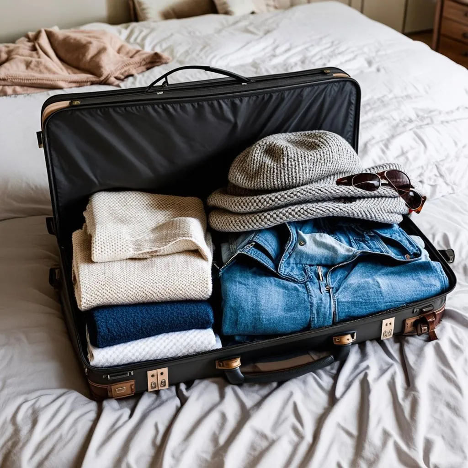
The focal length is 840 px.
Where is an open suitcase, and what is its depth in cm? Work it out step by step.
Location: (197, 167)
Edges: (57, 94), (349, 347)
Size in the image = √((349 − 57)² + (347 − 94)²) = 386 px
Actual size ≈ 60.3 cm
Distance = focal length × actual size ÷ size in the image = 840 × 60.3 ÷ 386 = 131.2 cm
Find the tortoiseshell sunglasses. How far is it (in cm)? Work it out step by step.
Location: (390, 180)
Edges: (337, 179), (426, 197)
Size in the image = √((426 − 337)² + (197 − 179)²) = 91 px
Actual size ≈ 14.2 cm
Distance = focal length × actual size ÷ size in the image = 840 × 14.2 ÷ 91 = 131.1 cm
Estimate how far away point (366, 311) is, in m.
1.224
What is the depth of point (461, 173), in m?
1.592
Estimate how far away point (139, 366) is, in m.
1.151
